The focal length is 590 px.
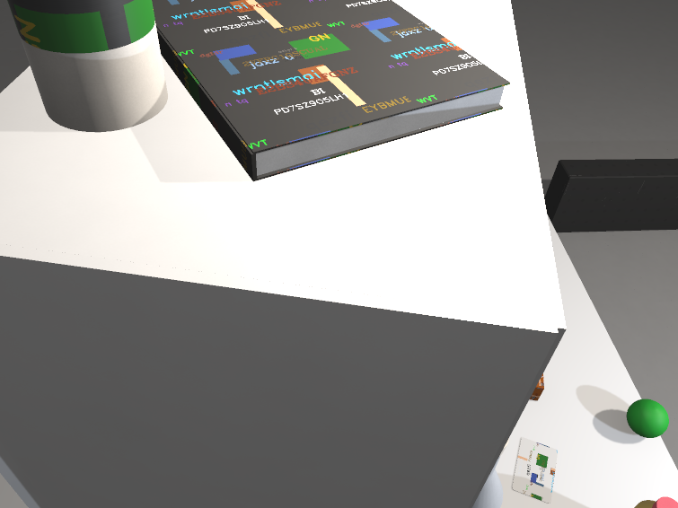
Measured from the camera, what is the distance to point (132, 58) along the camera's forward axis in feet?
0.88

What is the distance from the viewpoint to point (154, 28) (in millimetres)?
279

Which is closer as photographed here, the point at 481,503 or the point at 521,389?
the point at 521,389

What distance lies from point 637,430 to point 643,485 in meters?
0.08

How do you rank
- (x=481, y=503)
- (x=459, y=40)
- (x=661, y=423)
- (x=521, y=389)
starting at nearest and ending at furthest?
(x=521, y=389)
(x=459, y=40)
(x=481, y=503)
(x=661, y=423)

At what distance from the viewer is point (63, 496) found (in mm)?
395

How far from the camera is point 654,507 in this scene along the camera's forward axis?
69.3 centimetres

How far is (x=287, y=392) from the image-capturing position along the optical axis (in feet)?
0.86

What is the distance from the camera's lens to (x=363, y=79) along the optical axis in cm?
30.2

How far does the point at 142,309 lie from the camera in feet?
0.77

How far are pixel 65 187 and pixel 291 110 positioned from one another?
10.6 centimetres

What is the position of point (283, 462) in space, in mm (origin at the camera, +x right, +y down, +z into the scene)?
(-30, 112, 314)

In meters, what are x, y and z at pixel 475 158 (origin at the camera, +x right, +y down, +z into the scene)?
(0.066, -0.047, 0.285)

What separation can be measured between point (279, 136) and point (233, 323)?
86 millimetres

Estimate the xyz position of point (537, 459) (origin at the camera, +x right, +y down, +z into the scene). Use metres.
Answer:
(0.289, 0.299, 0.851)

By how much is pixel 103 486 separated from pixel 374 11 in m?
0.34

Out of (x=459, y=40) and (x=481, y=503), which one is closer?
(x=459, y=40)

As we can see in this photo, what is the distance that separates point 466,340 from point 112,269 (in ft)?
0.45

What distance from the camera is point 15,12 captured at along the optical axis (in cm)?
25.1

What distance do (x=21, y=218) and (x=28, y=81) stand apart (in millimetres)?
113

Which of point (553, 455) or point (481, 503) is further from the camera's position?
point (553, 455)

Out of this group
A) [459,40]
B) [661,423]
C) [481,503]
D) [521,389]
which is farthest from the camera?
[661,423]

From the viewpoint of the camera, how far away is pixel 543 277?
9.07 inches
